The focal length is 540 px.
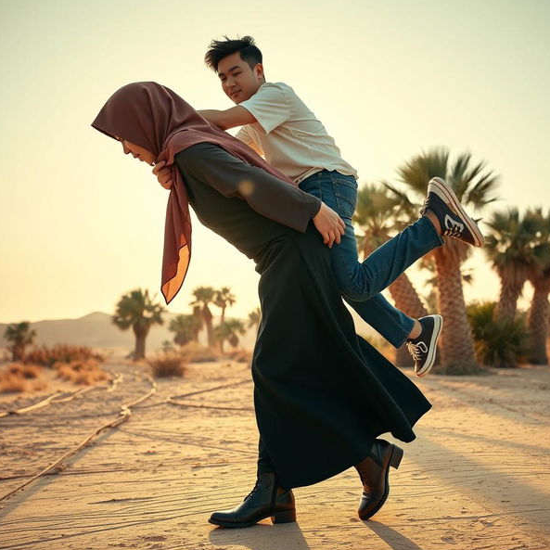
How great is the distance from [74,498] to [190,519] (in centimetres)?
83

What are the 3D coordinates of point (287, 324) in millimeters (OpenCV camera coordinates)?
(55, 224, 2486)

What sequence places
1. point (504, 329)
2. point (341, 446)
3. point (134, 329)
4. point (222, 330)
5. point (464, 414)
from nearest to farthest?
point (341, 446)
point (464, 414)
point (504, 329)
point (134, 329)
point (222, 330)

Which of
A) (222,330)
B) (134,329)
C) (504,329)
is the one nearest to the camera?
(504,329)

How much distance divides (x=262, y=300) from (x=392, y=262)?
676mm

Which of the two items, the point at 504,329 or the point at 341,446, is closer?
the point at 341,446

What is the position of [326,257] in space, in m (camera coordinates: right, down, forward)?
(0.25, -0.08, 2.57)

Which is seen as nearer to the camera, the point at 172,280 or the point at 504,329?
the point at 172,280

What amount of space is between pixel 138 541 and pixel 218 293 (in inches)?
2134

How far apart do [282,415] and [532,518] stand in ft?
3.64

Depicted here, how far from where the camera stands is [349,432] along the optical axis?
241 cm

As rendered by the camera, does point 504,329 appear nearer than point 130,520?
No

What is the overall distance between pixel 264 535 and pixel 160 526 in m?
0.47

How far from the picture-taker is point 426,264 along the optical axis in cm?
2261

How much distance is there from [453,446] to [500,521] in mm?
2051

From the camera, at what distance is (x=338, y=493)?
290 centimetres

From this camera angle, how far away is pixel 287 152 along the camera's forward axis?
9.31ft

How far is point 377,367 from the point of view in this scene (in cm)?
271

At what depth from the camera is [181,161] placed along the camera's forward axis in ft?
8.19

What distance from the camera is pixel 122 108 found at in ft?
8.34

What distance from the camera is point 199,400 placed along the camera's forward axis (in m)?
9.59

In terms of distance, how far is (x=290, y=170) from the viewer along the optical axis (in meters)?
2.86

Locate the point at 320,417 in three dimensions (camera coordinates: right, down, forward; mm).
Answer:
(199, 625, 2387)
